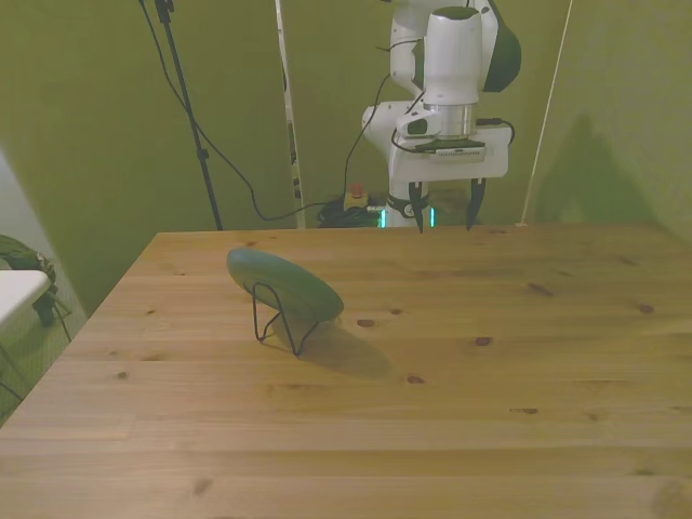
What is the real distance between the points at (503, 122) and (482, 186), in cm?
10.6
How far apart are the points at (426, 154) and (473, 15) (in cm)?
20.2
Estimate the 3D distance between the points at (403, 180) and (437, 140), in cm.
8.3
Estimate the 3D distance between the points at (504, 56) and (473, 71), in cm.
10.4
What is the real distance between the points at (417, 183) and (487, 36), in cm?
25.6
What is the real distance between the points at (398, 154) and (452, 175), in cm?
10.1
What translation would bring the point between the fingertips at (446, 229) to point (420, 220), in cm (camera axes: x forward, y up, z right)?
-2.1, 1.6, -5.1
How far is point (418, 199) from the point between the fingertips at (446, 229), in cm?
8.4
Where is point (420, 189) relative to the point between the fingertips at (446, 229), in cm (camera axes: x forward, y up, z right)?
-4.6, 6.6, -5.6
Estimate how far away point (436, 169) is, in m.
0.699
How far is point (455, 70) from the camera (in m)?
0.607
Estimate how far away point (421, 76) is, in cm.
67.4
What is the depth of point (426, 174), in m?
0.703
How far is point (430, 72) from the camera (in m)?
0.628
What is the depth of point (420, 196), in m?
0.728
